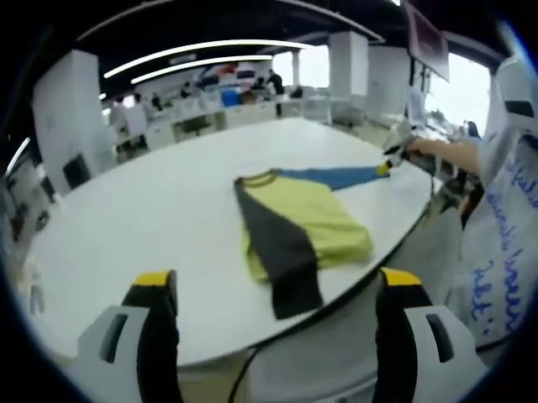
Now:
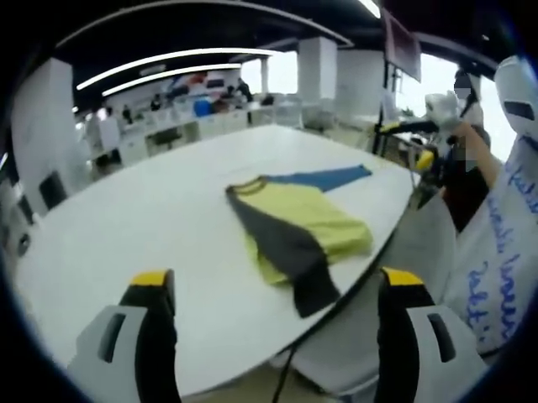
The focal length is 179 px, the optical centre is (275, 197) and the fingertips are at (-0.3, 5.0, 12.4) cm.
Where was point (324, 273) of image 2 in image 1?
[313, 277]
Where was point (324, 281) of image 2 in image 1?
[310, 286]
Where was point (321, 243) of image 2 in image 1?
[314, 246]
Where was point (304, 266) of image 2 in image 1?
[289, 267]
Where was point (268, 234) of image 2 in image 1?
[263, 230]
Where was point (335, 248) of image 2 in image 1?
[329, 253]
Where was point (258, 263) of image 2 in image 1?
[248, 257]
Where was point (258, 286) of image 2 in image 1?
[244, 281]
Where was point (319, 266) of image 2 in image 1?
[308, 269]
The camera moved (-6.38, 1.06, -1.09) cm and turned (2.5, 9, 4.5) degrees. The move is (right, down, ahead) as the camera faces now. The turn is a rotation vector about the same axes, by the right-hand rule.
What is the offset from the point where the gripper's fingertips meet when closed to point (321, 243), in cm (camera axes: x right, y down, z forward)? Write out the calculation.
Match in image 1: (314, 246)
Lens distortion: small
Without the rotation = (314, 246) rotated by (-2.5, -9, -4.5) degrees = (290, 251)
Disparity in x = 290 - 321 = -31 px
Pixels from centre = 290 - 275 = 15 px
Depth = (focal length * move right - pixels from centre * move ahead) / disparity = (179 * (-6.38) - 15 * (-1.09)) / (-31) = (-1142.02 - (-16.35)) / (-31) = -1125.67 / (-31) = 36.3 cm
Right of the camera ≈ 9.9 cm
Down from the camera ≈ 9.9 cm
From the fingertips = (right, down, depth) - fingertips = (9.9, 9.9, 36.3) - (-0.3, 5.0, 12.4) = (10.2, 4.9, 23.9) cm
Is that point where the fingertips would close? no
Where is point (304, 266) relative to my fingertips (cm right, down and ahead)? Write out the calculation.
Match in image 1: (289, 267)
Lens distortion: small
Without the rotation = (289, 267) rotated by (-2.5, -9, -4.5) degrees = (267, 276)
Disparity in x = 267 - 304 = -37 px
Pixels from centre = 267 - 275 = -8 px
Depth = (focal length * move right - pixels from centre * move ahead) / disparity = (179 * (-6.38) - (-8) * (-1.09)) / (-37) = (-1142.02 - 8.72) / (-37) = -1150.74 / (-37) = 31.1 cm
Right of the camera ≈ 5.5 cm
Down from the camera ≈ 12.8 cm
From the fingertips = (right, down, depth) - fingertips = (5.5, 12.8, 31.1) - (-0.3, 5.0, 12.4) = (5.8, 7.8, 18.7) cm
Is that point where the fingertips would close? no
